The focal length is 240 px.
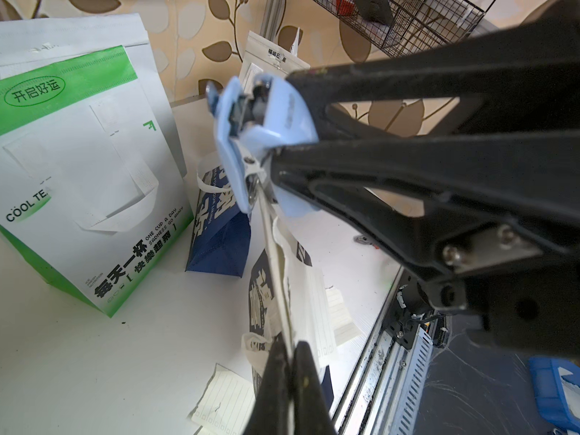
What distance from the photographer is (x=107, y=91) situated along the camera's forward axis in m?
0.276

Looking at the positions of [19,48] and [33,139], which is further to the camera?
[19,48]

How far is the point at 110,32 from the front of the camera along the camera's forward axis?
34.8 centimetres

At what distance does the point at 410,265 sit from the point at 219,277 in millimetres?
395

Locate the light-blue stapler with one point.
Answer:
(256,139)

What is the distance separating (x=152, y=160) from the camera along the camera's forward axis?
0.346 meters

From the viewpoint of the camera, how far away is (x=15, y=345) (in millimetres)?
311

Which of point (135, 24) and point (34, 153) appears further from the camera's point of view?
point (135, 24)

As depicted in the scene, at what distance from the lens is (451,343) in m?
0.546

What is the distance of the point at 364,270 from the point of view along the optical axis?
574 mm

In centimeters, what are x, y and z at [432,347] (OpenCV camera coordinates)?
(30.8, 26.2, 52.3)

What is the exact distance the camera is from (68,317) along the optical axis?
343 mm

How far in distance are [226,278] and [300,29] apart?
0.706 m

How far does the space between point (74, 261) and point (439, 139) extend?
0.358 m

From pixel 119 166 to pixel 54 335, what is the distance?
0.234m

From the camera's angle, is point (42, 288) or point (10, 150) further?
point (42, 288)

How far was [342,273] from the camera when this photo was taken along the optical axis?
0.548 metres

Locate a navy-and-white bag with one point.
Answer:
(264, 293)

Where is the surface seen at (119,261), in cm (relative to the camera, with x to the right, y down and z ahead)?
(-23.2, 5.6, 33.1)

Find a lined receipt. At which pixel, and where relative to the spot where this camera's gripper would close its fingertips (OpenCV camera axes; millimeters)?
(339,317), offset (99, 138, 393)
